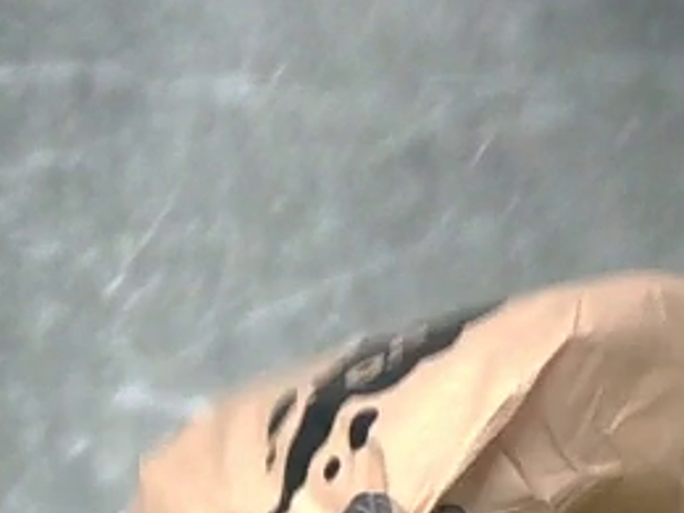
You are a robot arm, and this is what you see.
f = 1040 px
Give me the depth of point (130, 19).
Depth: 472 millimetres.
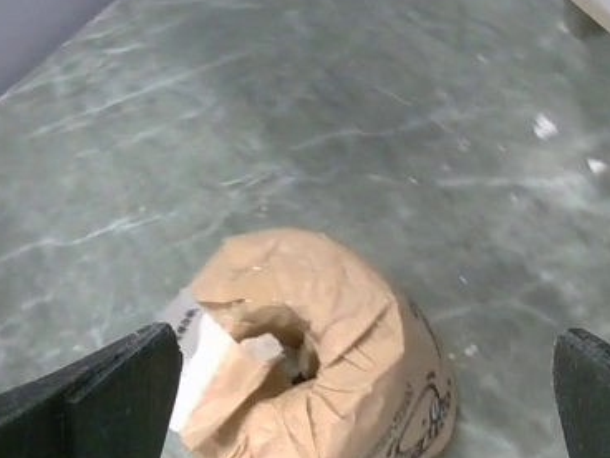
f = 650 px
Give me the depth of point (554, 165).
Depth: 357 millimetres.
